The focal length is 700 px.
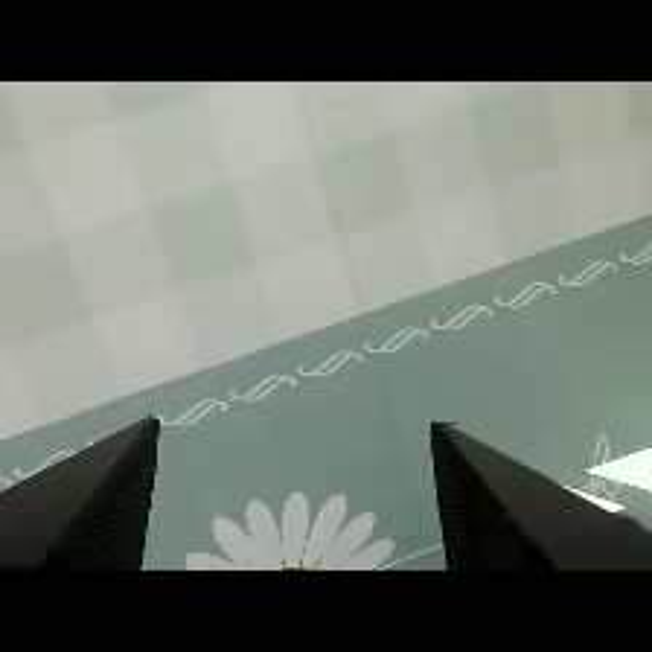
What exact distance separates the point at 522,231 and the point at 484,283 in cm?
3.1

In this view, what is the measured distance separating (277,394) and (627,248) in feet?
0.631

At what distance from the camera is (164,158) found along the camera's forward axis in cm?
30.5

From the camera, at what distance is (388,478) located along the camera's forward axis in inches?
14.04

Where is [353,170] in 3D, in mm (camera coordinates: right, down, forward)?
(23, -77, 322)

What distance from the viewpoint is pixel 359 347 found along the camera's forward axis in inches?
13.36

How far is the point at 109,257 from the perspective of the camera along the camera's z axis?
0.309 meters

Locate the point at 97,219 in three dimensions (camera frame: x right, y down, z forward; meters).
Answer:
(-0.090, -0.051, 0.305)

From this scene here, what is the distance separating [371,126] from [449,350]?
115 millimetres

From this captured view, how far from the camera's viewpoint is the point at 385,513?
360 mm

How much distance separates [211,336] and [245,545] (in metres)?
0.108

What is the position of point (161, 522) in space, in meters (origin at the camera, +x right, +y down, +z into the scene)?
(-0.069, 0.090, 0.338)

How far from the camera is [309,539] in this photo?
35.6 cm

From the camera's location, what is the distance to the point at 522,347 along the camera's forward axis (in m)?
0.355

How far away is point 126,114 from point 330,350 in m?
0.140

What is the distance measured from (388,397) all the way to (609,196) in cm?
14.9

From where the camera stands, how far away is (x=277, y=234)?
0.321 m

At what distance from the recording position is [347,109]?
1.035 ft
